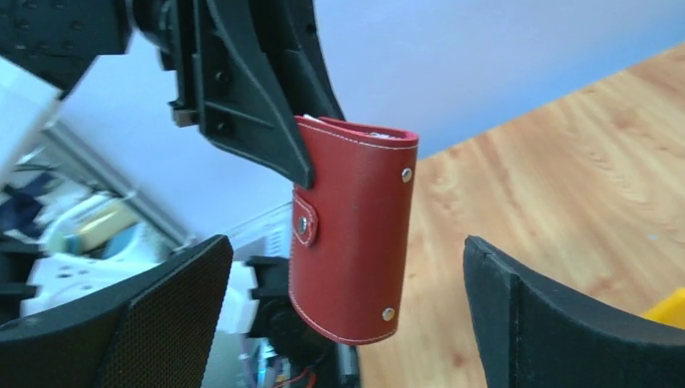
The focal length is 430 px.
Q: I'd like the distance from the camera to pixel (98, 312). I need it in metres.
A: 0.08 m.
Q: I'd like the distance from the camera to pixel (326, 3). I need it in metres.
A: 0.58 m.
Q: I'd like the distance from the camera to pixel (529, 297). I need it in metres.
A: 0.09 m.
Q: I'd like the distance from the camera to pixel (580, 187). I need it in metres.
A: 0.52 m.
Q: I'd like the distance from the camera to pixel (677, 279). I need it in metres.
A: 0.40 m.
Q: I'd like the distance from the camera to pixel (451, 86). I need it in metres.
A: 0.66 m.
